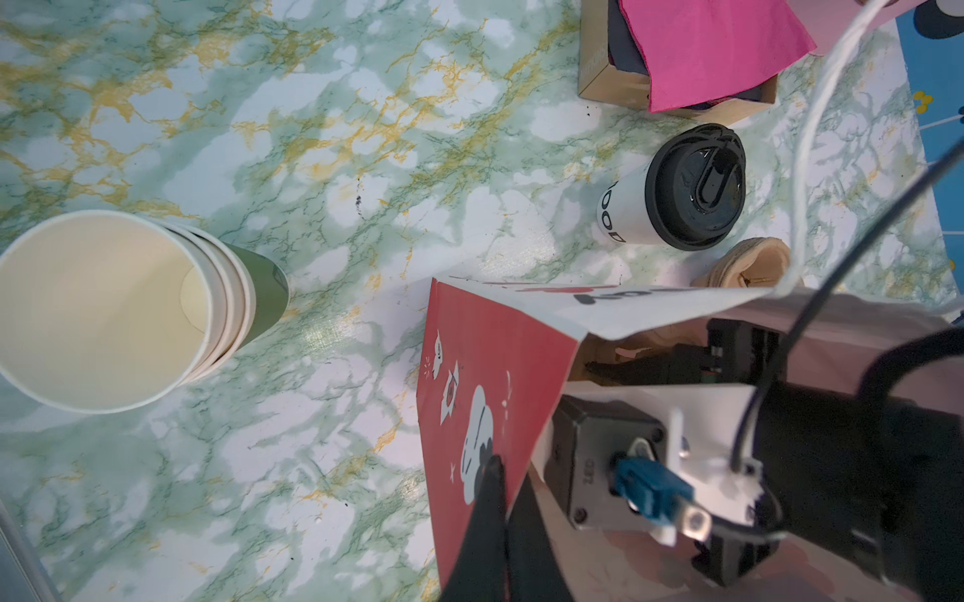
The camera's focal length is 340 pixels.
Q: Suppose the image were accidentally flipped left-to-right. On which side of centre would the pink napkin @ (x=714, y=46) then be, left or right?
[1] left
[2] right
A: [1]
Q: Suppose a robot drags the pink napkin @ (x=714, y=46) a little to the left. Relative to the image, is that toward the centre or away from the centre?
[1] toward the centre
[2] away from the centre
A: [1]
